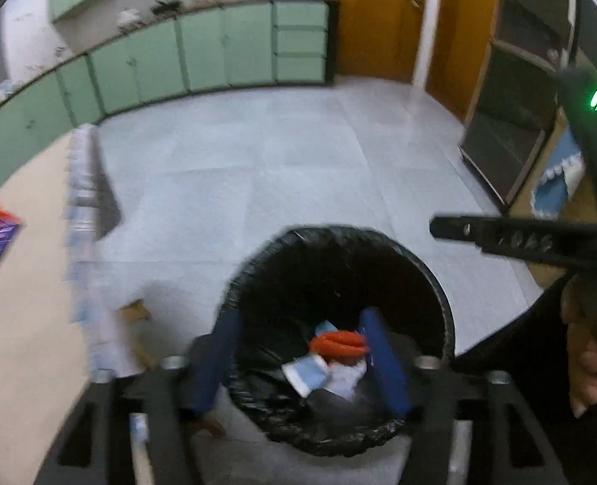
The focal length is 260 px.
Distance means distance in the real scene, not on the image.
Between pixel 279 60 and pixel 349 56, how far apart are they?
84.9 cm

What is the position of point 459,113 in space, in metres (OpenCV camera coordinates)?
(1.378, -1.125, 1.712)

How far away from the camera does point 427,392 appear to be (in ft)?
0.203

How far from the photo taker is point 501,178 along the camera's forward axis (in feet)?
2.873

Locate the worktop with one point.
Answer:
(26,311)

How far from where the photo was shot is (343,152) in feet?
3.741

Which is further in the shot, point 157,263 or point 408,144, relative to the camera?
point 408,144

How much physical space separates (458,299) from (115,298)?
3.396 ft

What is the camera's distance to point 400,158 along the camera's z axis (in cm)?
113.4

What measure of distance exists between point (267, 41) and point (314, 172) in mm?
1308

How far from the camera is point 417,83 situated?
214.2cm

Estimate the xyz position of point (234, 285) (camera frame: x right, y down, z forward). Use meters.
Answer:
(-0.089, 0.059, 0.348)

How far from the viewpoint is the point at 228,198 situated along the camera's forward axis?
36.31 inches

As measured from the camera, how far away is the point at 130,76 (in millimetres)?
1512

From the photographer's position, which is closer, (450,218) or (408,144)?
(450,218)

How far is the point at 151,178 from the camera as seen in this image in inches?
40.56

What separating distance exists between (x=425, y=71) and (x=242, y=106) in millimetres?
1882

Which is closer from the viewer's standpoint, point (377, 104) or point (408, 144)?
point (408, 144)
